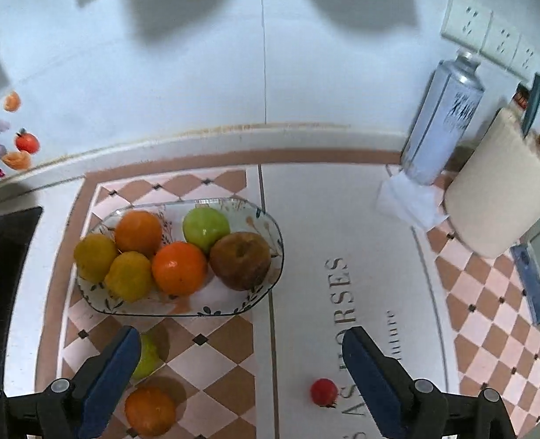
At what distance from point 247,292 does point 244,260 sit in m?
0.052

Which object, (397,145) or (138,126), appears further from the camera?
(397,145)

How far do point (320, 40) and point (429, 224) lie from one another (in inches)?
12.13

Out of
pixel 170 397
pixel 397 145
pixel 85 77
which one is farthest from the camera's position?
pixel 397 145

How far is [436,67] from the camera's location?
0.326m

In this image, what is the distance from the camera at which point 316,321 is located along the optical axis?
29.6cm

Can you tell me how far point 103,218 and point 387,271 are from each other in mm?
427

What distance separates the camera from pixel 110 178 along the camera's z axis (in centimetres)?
42.3

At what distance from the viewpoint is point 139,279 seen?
265 mm

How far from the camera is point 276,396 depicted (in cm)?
24.6

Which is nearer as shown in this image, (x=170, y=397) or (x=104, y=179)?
(x=170, y=397)

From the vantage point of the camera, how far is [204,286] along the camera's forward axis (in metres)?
0.306

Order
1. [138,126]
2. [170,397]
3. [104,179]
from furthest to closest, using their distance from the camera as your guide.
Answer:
[104,179] → [138,126] → [170,397]

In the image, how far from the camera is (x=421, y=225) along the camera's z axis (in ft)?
1.227

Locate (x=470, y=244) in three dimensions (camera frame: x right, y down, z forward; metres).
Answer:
(0.326, 0.026, 0.349)

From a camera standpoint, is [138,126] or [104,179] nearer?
[138,126]

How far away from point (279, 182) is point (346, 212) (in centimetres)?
11.0

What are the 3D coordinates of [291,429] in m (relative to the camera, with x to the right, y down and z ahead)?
(0.029, 0.219, 0.224)

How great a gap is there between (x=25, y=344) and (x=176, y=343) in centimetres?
25.9

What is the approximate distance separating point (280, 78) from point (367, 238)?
10.09 inches

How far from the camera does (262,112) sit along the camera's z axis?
0.407 meters

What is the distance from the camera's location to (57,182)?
1.390ft

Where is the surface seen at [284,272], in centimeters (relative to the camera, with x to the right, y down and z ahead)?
(1.8, 6.5, 33.1)
